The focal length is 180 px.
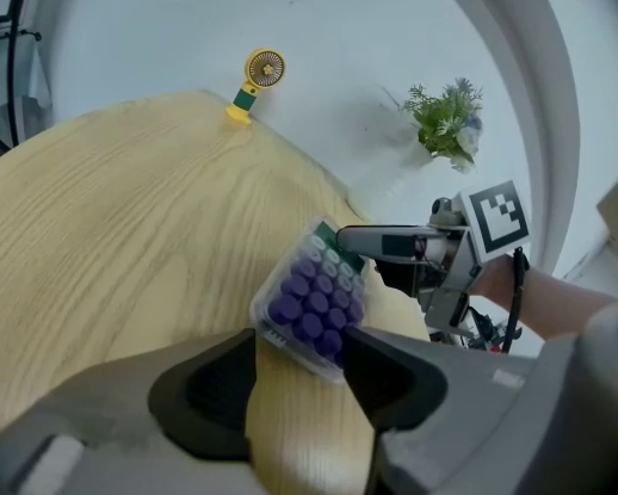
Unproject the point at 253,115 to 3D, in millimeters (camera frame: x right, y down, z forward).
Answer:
(-132, -324, 360)

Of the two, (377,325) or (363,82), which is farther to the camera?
(363,82)

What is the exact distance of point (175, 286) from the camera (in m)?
0.089

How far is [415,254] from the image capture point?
0.479 feet

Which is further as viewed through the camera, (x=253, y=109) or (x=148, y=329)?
(x=253, y=109)

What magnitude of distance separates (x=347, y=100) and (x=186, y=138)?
37.1cm

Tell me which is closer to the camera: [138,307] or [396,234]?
[138,307]

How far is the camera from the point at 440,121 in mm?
222

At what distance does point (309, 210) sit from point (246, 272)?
15.1cm

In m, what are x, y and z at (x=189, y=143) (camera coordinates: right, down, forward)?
(-0.137, -0.119, 0.162)

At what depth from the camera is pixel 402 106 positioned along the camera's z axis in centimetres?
34.7

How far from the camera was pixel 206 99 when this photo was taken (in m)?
0.263

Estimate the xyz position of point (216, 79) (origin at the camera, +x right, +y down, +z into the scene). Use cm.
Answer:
(-21.2, -39.5, 28.7)

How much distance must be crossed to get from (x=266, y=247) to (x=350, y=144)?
0.403 metres

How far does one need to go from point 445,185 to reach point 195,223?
2.217 feet

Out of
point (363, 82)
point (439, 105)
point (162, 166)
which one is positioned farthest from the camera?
point (363, 82)

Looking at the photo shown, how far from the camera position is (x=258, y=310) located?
0.101 m

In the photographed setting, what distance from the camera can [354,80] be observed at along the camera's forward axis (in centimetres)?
31.0

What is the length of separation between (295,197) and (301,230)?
0.216 feet

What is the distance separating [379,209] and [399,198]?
0.048m

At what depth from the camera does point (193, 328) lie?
85 mm

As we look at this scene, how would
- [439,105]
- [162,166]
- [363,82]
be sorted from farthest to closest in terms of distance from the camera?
[363,82]
[439,105]
[162,166]

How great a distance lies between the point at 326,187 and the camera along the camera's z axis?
364mm
